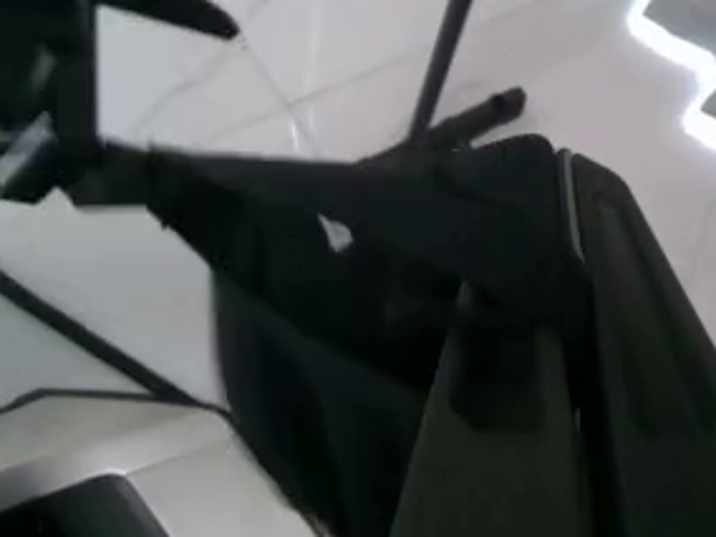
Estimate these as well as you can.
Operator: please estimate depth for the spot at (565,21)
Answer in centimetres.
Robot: 125.8 cm.
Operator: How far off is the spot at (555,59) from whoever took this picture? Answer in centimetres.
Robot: 123.8 cm.
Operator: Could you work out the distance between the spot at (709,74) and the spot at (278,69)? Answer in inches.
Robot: 24.7 in.
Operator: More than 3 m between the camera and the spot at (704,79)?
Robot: Nope.
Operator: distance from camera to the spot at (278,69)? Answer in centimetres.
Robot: 117.5 cm.
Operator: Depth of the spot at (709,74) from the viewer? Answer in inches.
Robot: 44.3 in.
